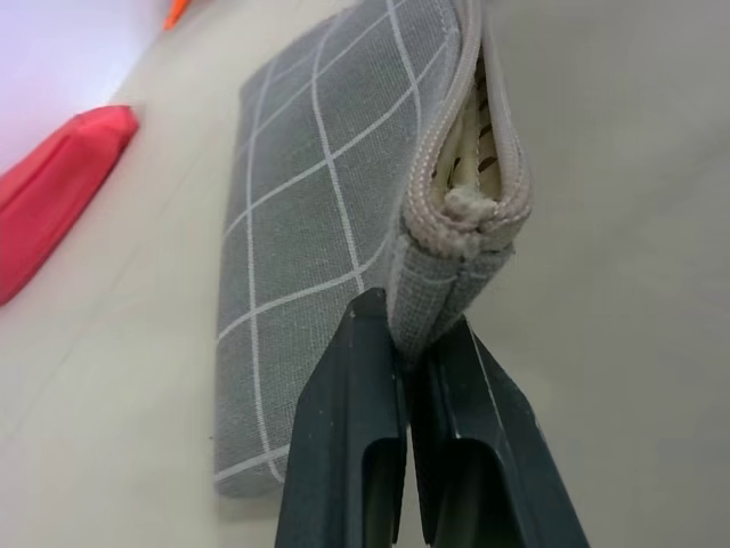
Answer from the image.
Farther one, the spot at pixel 277,422 or the spot at pixel 521,177?
the spot at pixel 277,422
Farther one, the spot at pixel 63,183 or the zip at 508,178?
the spot at pixel 63,183
Farther one, the spot at pixel 98,203 or the spot at pixel 293,204?
the spot at pixel 98,203
Compute the norm of the vector from the zip at 508,178 to the spot at pixel 63,183. Roughly is fine.
48 cm
Range to the spot at pixel 192,508? Roughly is fine.
17 cm
what depth is the spot at pixel 277,301 at
Roughly is fine.
17 cm
